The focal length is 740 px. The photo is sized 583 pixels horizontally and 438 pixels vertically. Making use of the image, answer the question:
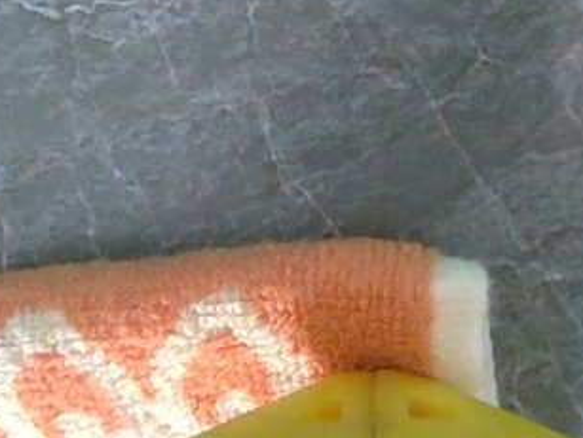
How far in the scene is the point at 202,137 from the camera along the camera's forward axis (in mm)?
95

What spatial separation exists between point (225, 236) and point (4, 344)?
0.030m

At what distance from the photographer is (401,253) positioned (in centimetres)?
9.0

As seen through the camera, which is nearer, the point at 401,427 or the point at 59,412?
the point at 401,427

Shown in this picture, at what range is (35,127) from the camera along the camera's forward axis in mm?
98

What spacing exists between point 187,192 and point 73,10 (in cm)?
2.7

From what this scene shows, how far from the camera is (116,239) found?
0.100m

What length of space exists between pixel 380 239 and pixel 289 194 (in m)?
0.013

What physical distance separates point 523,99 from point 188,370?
0.053 meters

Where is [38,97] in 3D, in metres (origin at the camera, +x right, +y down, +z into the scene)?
(-0.032, -0.016, 0.097)

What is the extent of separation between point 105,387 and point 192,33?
4.5 cm

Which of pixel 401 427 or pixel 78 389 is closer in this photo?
pixel 401 427

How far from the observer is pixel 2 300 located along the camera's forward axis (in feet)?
0.326

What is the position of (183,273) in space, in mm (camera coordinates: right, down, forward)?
(-13, 7, 96)

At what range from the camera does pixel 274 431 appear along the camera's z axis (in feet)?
0.259

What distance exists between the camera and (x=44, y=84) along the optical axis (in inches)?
3.81

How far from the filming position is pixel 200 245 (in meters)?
0.098

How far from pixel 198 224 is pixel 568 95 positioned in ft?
0.160

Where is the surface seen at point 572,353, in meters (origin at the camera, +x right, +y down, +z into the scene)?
(0.035, 0.017, 0.092)

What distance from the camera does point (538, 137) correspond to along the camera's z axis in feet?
0.285
